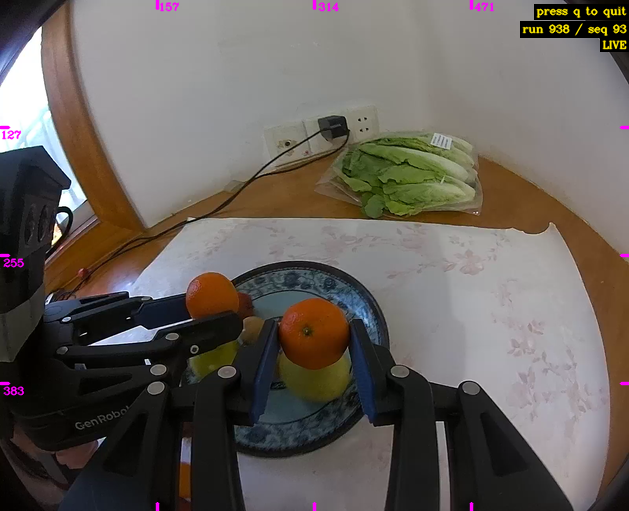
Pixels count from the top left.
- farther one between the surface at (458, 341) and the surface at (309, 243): surface at (309, 243)
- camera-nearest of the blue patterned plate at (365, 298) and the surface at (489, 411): surface at (489, 411)
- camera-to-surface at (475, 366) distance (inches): 5.6
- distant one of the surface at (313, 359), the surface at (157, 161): surface at (157, 161)
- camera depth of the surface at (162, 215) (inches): 18.3
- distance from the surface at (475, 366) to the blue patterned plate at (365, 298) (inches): 4.3
